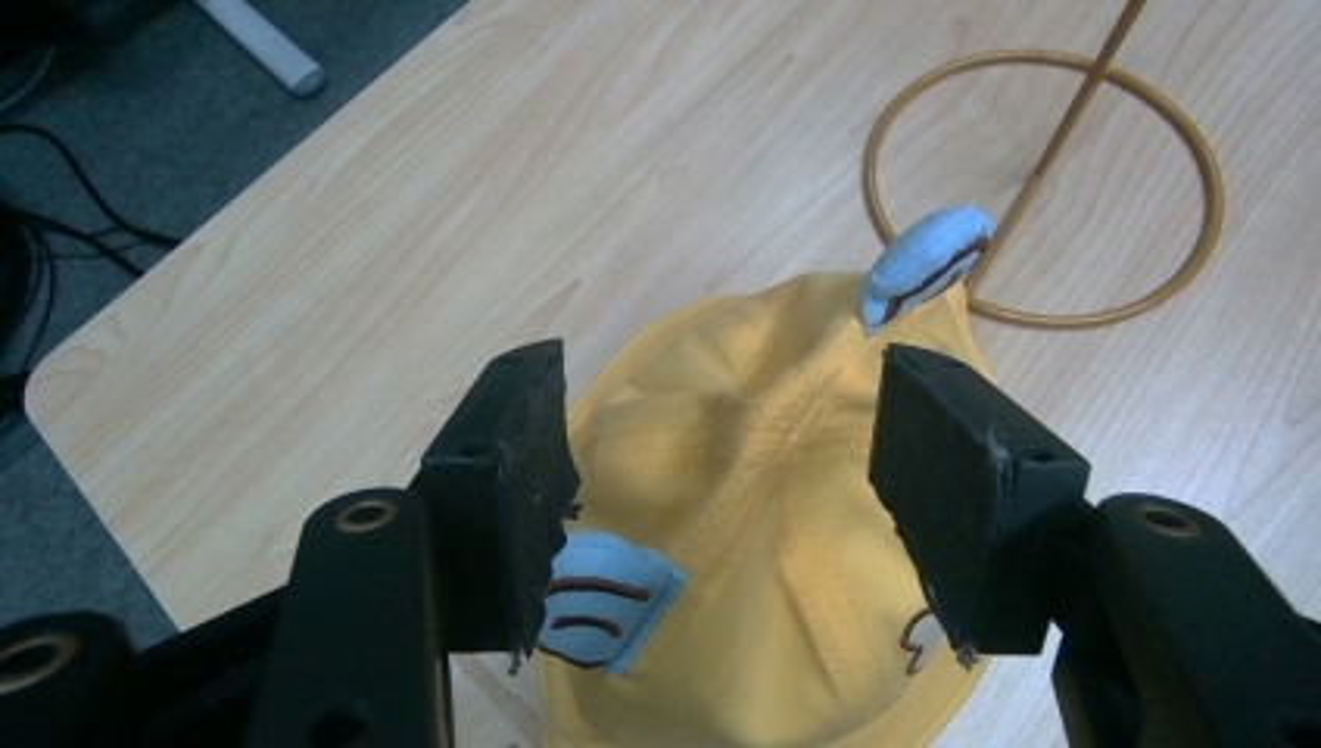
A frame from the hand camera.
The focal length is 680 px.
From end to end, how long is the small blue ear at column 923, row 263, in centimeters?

3.8 centimeters

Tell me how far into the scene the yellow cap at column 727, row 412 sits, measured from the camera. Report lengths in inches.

6.8 inches

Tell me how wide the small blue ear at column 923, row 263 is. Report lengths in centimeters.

1.7 centimeters

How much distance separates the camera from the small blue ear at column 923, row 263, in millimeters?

160 millimeters

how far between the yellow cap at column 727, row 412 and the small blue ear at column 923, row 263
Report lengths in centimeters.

6.0 centimeters

